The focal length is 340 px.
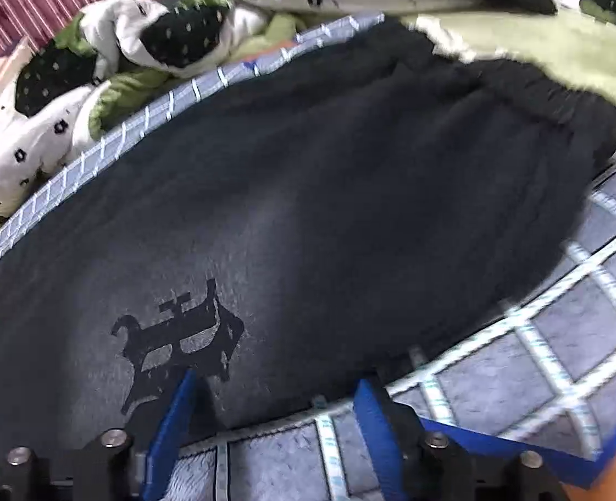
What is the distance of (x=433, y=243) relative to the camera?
124 mm

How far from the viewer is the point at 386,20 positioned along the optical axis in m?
0.29

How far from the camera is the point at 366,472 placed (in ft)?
0.31

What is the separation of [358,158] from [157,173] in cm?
20.8

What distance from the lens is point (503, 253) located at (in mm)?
117

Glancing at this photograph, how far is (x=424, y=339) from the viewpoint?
0.11 m

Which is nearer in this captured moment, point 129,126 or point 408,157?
point 408,157

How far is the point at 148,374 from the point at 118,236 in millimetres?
109

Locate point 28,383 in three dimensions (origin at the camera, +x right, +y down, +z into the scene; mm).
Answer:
(-177, 80, 149)

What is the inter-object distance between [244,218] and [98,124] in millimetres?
454

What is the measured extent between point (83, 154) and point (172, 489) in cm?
53.3

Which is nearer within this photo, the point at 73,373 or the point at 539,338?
the point at 539,338

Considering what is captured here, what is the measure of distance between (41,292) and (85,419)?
0.14m

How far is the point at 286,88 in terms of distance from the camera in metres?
0.29

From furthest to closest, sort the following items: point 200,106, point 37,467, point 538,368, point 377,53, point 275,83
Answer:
point 200,106 → point 275,83 → point 377,53 → point 538,368 → point 37,467

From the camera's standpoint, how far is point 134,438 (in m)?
0.07

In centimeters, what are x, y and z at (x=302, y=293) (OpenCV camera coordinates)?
(-0.2, 1.6, 12.8)

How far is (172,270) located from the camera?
0.16 metres

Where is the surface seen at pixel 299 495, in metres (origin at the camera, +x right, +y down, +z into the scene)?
(-0.001, 0.083, 0.094)

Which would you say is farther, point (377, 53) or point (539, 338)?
point (377, 53)

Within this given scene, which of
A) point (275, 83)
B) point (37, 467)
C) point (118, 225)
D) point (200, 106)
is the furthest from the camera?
point (200, 106)

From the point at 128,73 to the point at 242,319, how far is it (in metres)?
0.54

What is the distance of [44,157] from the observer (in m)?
0.44
